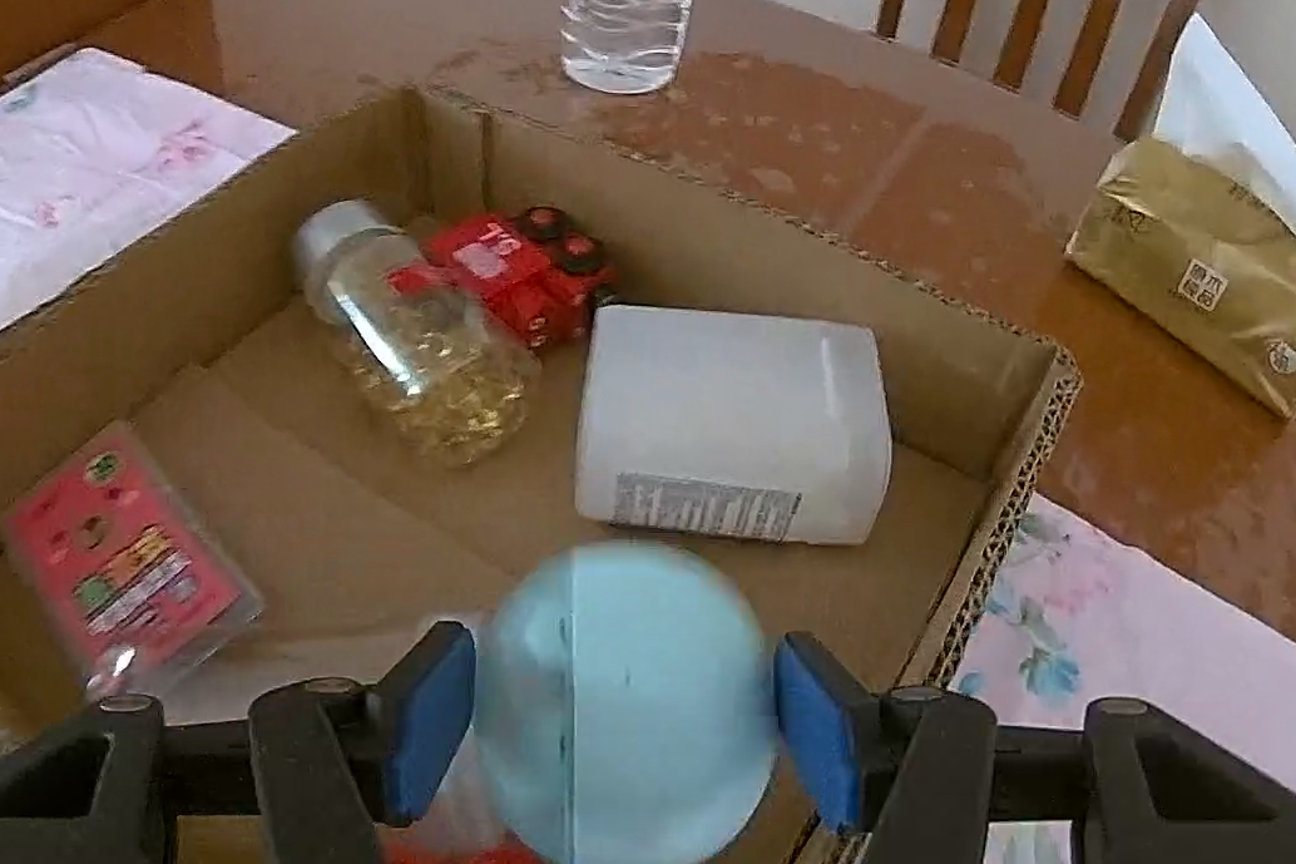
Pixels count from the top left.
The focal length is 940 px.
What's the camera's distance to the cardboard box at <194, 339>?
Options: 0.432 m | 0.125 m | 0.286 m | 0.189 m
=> 0.286 m
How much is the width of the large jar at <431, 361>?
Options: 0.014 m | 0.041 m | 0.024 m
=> 0.041 m
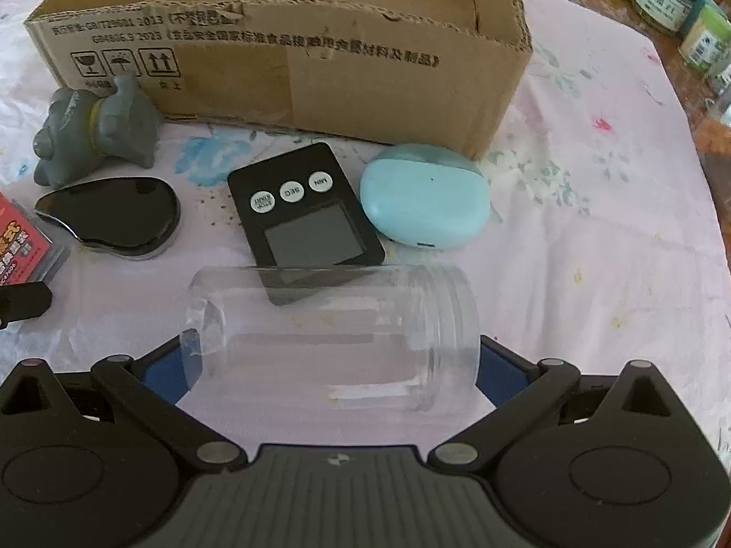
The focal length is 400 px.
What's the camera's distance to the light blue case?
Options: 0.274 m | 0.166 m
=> 0.166 m
